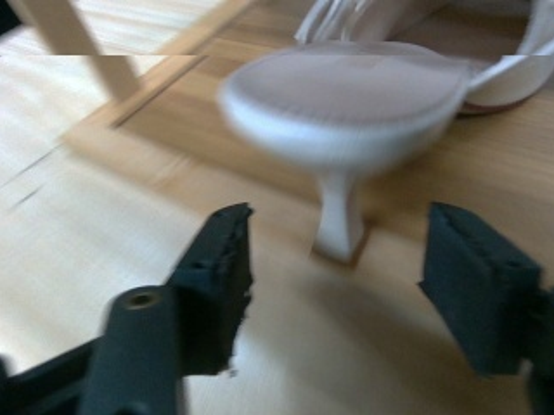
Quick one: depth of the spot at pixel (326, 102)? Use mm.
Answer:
74 millimetres.
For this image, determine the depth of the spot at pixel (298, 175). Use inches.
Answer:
6 inches.
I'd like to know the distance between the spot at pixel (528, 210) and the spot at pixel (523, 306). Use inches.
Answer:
3 inches.
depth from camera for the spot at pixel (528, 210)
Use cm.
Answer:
13 centimetres.
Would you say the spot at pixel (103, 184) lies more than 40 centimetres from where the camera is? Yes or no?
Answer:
No.
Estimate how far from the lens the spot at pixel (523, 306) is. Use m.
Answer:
0.07 metres.
